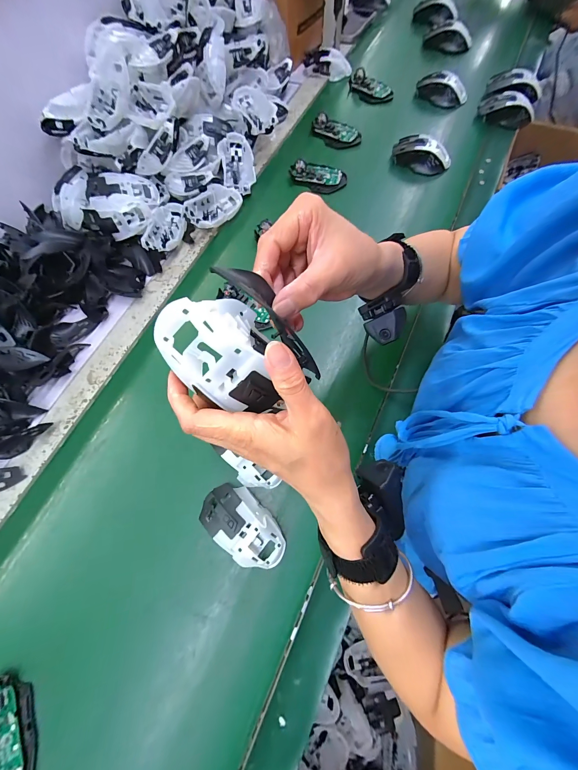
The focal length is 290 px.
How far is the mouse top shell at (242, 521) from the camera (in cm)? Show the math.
Edges: (210, 492), (278, 564)
Physical size ≈ 12.5 cm
Size in pixels = sqrt((278 - 210)^2 + (564 - 492)^2) = 99 px
Distance = focal length * physical size / size in pixels = 290 * 12.5 / 99 = 36.6 cm
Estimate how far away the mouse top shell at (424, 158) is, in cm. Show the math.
Edges: (391, 157), (449, 157)
Physical size ≈ 11.8 cm
Size in pixels = 449 - 391 = 58 px
Distance = focal length * physical size / size in pixels = 290 * 11.8 / 58 = 59.0 cm
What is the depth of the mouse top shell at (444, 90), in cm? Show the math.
Edges: (415, 91), (466, 91)
Physical size ≈ 11.5 cm
Size in pixels = 466 - 415 = 51 px
Distance = focal length * physical size / size in pixels = 290 * 11.5 / 51 = 65.4 cm
